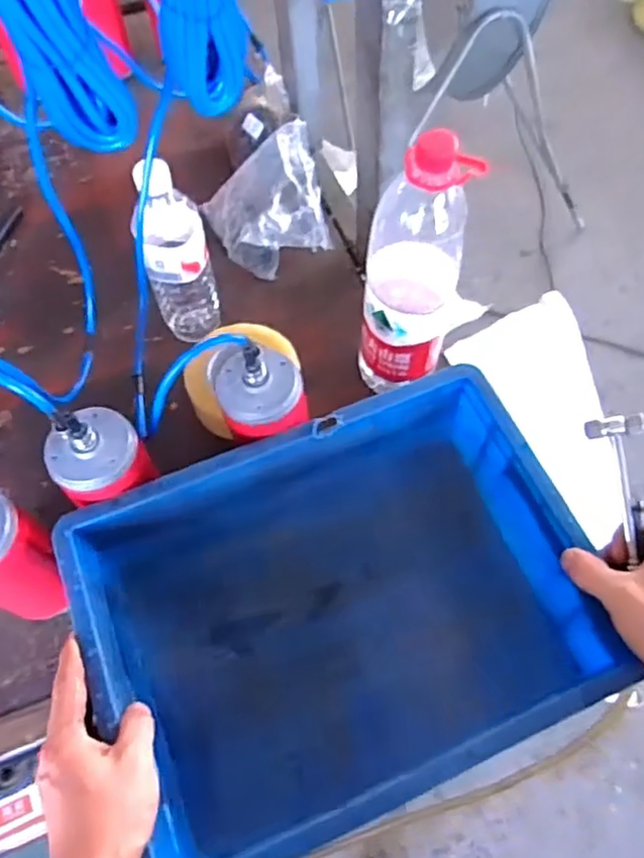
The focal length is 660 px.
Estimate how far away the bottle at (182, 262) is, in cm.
71.4
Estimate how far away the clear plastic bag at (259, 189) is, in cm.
84.4
